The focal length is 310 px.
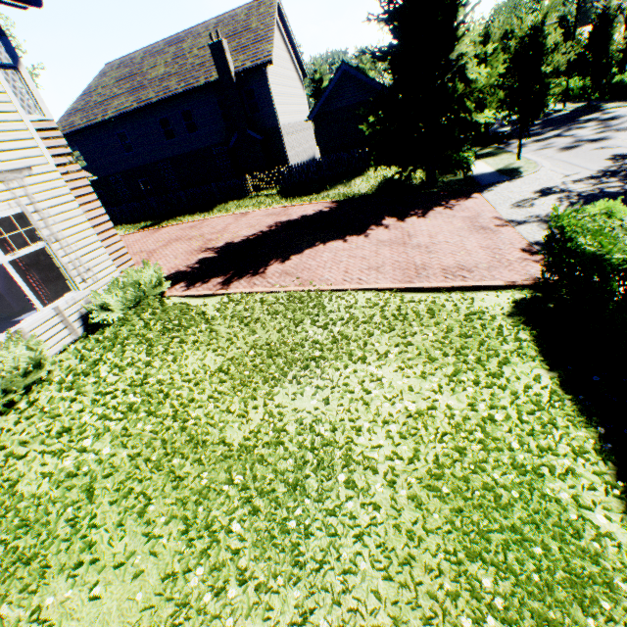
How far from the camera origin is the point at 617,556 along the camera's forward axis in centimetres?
296

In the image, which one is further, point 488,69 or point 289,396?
point 488,69

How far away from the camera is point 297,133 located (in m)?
25.3

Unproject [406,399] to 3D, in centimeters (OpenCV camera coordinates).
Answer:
(144, 133, 486)

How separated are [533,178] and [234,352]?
15651 mm

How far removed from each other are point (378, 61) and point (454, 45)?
3183mm

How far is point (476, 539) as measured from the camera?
127 inches

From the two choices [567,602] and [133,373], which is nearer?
[567,602]

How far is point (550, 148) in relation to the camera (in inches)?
739

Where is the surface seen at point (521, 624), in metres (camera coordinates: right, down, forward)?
(1.77, 2.65, 2.67)

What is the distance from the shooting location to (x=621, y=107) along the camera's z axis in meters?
24.6

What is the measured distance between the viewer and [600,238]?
5.27 meters

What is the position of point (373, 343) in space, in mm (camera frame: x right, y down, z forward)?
(1155, 573, 6012)

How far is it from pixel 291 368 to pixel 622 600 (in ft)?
15.0

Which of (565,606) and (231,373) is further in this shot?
(231,373)

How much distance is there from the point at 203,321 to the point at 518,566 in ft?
21.9

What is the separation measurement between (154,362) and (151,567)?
3534 mm

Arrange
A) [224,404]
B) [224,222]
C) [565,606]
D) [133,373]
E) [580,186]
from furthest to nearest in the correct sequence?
[224,222] → [580,186] → [133,373] → [224,404] → [565,606]

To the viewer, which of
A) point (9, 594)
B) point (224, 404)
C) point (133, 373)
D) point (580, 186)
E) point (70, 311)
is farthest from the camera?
point (580, 186)

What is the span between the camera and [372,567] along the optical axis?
3.08m

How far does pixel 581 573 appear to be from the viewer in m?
2.91

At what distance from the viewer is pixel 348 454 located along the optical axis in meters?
4.13

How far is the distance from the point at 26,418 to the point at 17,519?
167 cm
